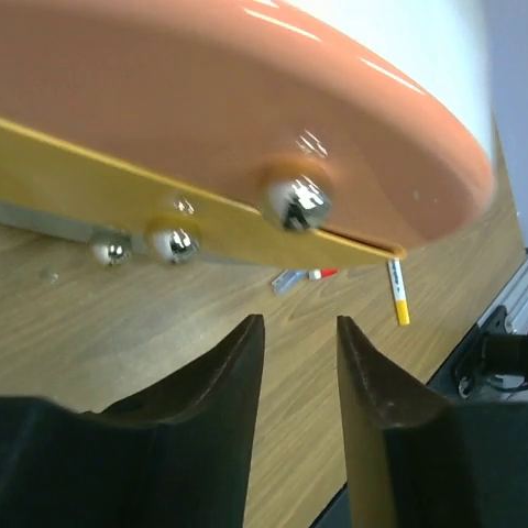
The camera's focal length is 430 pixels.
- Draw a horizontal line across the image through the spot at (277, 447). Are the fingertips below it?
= no
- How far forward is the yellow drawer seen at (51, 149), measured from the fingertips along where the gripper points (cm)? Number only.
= 1.7
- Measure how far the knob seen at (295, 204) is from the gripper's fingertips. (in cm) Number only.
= 4.6
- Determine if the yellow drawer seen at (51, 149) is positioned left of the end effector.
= yes
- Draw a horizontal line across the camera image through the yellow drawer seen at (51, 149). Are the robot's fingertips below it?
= yes
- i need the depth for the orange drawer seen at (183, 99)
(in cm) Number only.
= 9.2
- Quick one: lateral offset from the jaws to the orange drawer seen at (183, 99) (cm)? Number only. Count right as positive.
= -2.2
